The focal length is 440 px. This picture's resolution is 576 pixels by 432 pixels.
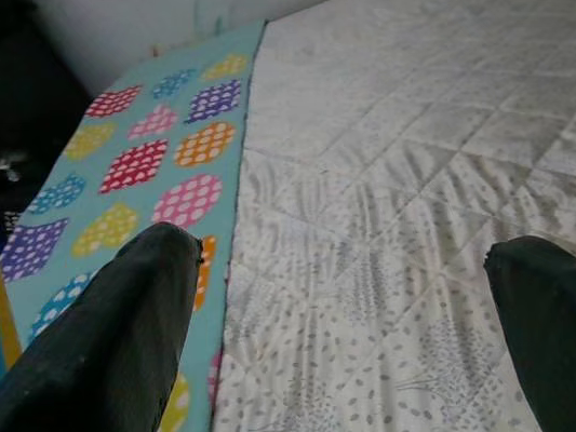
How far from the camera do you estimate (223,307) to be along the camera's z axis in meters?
0.53

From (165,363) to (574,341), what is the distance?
0.232ft

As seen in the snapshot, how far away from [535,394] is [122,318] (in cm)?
7.7

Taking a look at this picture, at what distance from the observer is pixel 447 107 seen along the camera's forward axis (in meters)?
0.65

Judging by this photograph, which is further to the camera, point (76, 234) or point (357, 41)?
point (357, 41)

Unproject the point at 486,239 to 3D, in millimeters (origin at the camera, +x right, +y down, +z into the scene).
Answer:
(210, 25, 455)

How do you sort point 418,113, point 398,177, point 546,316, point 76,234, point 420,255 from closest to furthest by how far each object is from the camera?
1. point 546,316
2. point 420,255
3. point 398,177
4. point 418,113
5. point 76,234

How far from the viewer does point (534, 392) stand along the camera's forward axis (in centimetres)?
8.3

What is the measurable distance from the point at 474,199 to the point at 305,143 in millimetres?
306

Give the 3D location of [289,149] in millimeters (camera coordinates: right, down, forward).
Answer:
(2, -108, 728)

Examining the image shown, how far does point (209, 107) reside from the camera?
95.2 centimetres

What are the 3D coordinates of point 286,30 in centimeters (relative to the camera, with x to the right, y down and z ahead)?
(-0.2, -46.5, 112.9)

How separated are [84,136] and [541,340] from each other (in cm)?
113.1

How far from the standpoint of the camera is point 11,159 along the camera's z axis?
1157mm

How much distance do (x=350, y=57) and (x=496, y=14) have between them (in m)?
0.28

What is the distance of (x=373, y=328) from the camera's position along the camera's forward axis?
430 mm

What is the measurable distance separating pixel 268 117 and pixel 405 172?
1.134 ft

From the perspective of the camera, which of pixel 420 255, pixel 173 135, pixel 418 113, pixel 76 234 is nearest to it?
pixel 420 255

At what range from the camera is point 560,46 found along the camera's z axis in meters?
0.66

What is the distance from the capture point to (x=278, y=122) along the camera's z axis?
80.9cm

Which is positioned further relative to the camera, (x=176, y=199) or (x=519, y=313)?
(x=176, y=199)

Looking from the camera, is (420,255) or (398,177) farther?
(398,177)

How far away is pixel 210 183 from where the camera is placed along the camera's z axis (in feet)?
2.45
